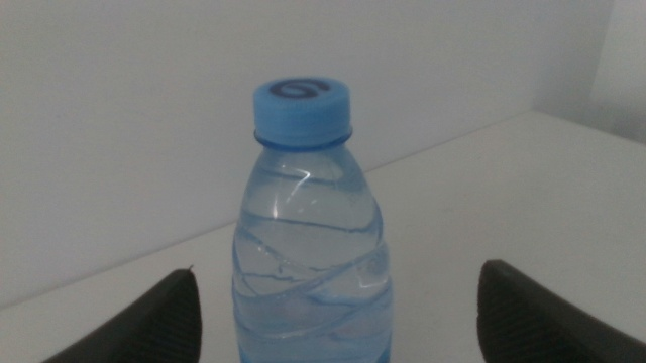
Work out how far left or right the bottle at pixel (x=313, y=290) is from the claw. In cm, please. left by 1.1
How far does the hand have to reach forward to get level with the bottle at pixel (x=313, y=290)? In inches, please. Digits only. 6.0
